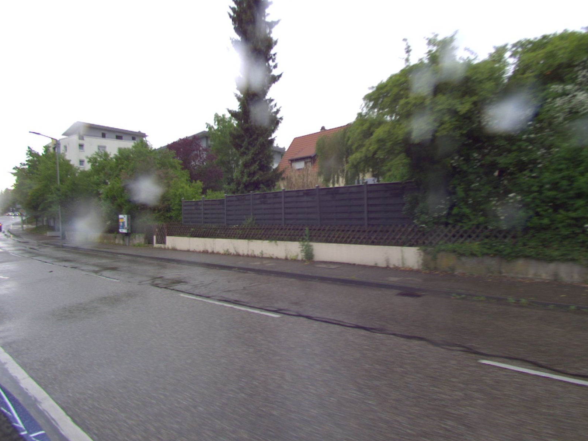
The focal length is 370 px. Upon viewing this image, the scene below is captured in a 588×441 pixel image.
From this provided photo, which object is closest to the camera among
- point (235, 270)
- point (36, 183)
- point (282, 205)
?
point (235, 270)

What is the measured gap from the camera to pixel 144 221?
21.2m

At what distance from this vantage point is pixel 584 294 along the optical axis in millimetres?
7316

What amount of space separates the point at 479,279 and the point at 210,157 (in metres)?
31.4

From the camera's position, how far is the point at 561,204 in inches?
308

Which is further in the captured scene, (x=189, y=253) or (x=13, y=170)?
(x=13, y=170)

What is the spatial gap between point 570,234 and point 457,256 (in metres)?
2.31

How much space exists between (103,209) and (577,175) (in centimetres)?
2548

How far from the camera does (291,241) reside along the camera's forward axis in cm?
1334

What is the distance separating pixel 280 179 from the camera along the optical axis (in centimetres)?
1879

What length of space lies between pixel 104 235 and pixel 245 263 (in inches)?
624

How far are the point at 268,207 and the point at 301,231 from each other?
9.04ft

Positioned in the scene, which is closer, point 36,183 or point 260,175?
point 260,175

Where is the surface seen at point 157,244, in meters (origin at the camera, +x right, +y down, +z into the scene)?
(-7.28, 1.23, 19.80)

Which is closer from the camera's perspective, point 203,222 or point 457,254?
point 457,254

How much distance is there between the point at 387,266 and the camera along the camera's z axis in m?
10.3

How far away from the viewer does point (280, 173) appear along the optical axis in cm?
1894

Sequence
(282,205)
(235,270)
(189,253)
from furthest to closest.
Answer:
(189,253) → (282,205) → (235,270)

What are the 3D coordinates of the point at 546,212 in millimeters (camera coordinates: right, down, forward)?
(5352, -159, 7710)

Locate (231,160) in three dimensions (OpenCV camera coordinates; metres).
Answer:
(-6.64, -6.24, 39.18)

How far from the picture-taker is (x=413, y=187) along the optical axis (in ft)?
34.7

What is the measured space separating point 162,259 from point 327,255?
7311 mm

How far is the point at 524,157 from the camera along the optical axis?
26.1 ft
